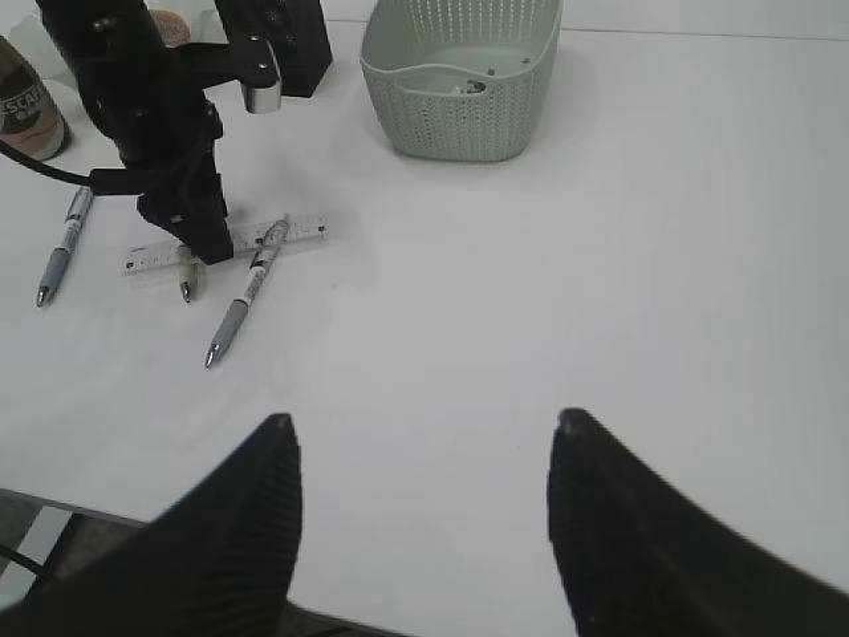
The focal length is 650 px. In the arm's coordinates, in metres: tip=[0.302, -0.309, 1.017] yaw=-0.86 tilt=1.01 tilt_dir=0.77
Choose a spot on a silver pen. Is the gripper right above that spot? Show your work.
Silver pen: pixel (275, 235)
Spot straight below the gripper: (458, 620)
Error right in the picture ≈ -0.136 m
Error up in the picture ≈ 0.282 m
Picture right, in the arm's axes = (cos(yaw), sin(yaw)) = (cos(-0.86), sin(-0.86)) = (0.652, -0.758)
Picture up, in the arm's axes = (-sin(yaw), cos(yaw)) = (0.758, 0.652)
Move = error right * picture right + error up * picture up = -0.136 * (0.652, -0.758) + 0.282 * (0.758, 0.652) = (0.125, 0.287) m
Goal = tip + move = (0.302, -0.309) + (0.125, 0.287) = (0.427, -0.022) m
Distance to move = sqrt(0.125^2 + 0.287^2) = 0.313 m
Lined up (within 0.02 m)? 0.313 >= 0.02, so no
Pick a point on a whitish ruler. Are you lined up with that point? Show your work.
Whitish ruler: pixel (305, 226)
Spot straight below the gripper: (458, 620)
Error right in the picture ≈ -0.112 m
Error up in the picture ≈ 0.290 m
Picture right, in the arm's axes = (cos(yaw), sin(yaw)) = (cos(-0.86), sin(-0.86)) = (0.652, -0.758)
Picture up, in the arm's axes = (-sin(yaw), cos(yaw)) = (0.758, 0.652)
Move = error right * picture right + error up * picture up = -0.112 * (0.652, -0.758) + 0.290 * (0.758, 0.652) = (0.147, 0.274) m
Goal = tip + move = (0.302, -0.309) + (0.147, 0.274) = (0.449, -0.035) m
Distance to move = sqrt(0.147^2 + 0.274^2) = 0.311 m
Lined up (within 0.02 m)? 0.311 >= 0.02, so no
